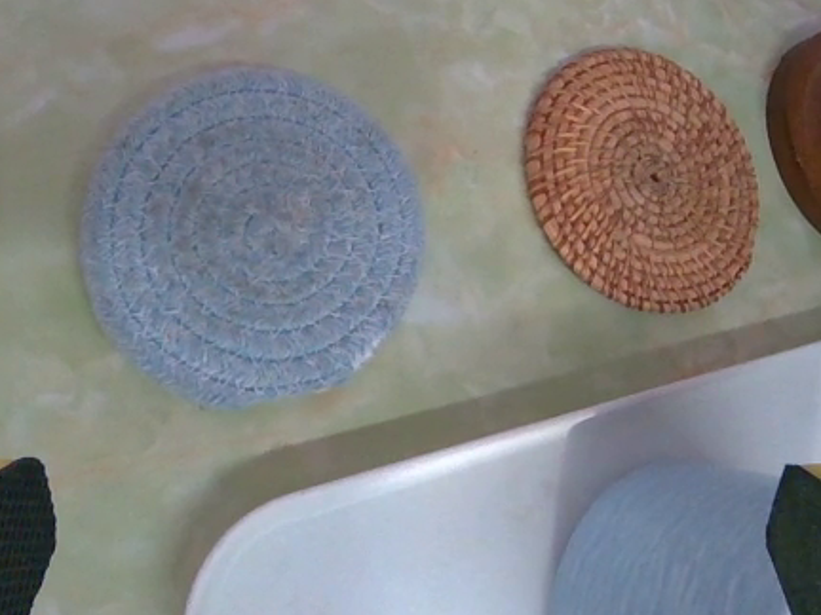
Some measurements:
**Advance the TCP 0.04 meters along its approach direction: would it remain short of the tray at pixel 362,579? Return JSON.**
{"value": true}

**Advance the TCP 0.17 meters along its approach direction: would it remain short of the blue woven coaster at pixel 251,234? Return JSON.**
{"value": false}

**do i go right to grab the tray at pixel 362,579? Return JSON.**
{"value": false}

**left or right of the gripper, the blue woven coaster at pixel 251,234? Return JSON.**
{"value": "left"}

